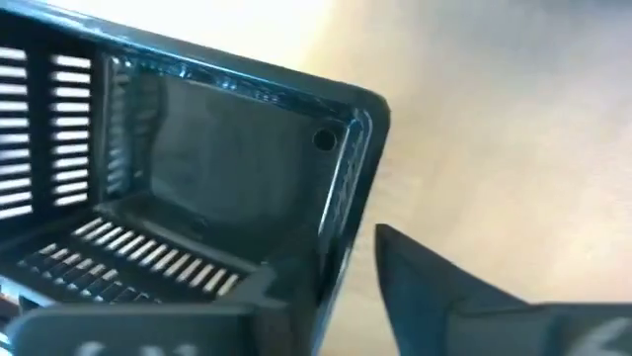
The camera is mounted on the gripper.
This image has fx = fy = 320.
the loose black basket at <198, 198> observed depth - 6.3 in.
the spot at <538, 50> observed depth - 4.4 in.
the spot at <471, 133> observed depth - 5.0 in.
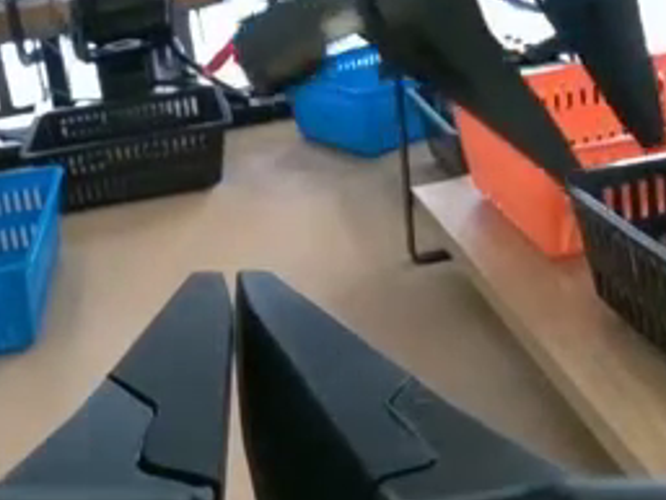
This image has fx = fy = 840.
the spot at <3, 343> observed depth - 17.6 in.
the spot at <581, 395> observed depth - 13.0 in.
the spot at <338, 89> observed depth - 26.1 in.
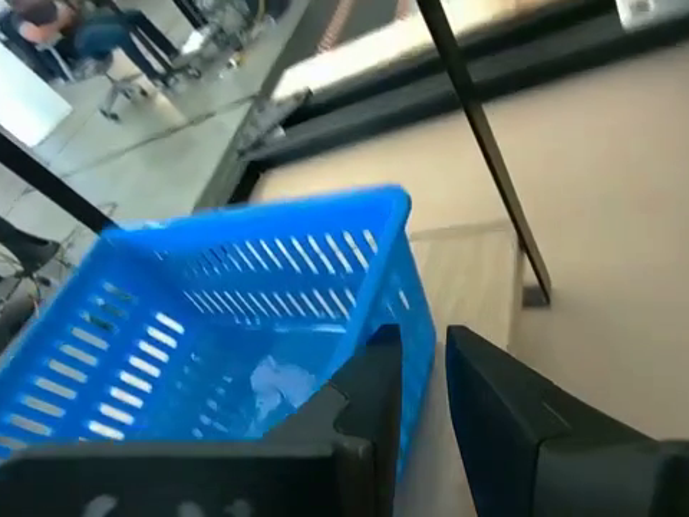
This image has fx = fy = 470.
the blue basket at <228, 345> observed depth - 9.0 in.
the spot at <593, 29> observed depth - 9.5 in.
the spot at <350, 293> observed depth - 7.0 in.
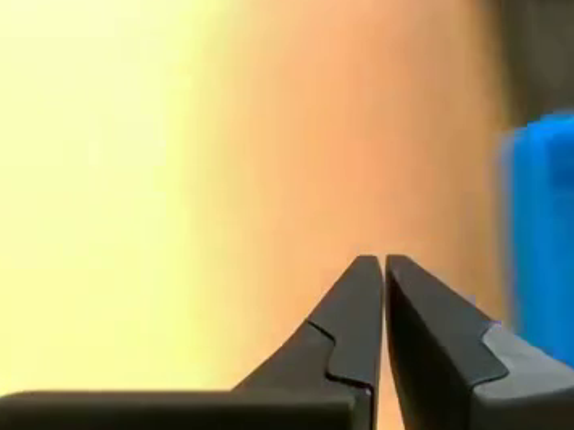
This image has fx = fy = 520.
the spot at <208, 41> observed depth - 11.6 in.
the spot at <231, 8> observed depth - 11.6 in.
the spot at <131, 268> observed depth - 11.0 in.
